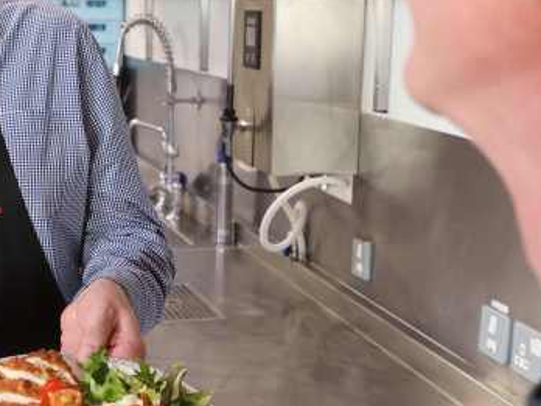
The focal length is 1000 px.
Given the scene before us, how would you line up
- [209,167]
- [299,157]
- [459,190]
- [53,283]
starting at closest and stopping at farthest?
[53,283]
[459,190]
[299,157]
[209,167]

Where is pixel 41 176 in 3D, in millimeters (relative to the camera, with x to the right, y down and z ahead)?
(-374, -43, 1602)

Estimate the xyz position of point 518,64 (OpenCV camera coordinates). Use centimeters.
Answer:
(11, -6, 44)

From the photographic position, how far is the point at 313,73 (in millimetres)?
2514

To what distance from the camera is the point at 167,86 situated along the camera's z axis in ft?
12.8

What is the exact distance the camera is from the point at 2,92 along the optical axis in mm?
1612

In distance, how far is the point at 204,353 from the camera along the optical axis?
2.30 m

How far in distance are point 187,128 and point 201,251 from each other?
83cm

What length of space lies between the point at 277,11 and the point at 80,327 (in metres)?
1.24

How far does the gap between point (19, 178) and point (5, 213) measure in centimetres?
6

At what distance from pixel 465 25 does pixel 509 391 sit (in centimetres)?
167

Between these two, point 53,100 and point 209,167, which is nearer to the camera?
point 53,100

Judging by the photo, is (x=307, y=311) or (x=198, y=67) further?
(x=198, y=67)

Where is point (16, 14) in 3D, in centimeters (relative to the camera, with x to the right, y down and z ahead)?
(-43, -32, 167)

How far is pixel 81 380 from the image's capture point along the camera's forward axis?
138 cm

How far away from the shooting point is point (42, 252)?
1.60 metres

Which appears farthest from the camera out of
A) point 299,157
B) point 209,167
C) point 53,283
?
point 209,167

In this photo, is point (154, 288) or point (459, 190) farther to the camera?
point (459, 190)

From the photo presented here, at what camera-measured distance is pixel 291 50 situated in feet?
8.24

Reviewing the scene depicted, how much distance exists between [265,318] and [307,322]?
0.38ft

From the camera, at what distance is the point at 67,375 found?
1.38 metres

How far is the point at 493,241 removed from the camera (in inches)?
80.2

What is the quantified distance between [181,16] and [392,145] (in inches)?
69.5
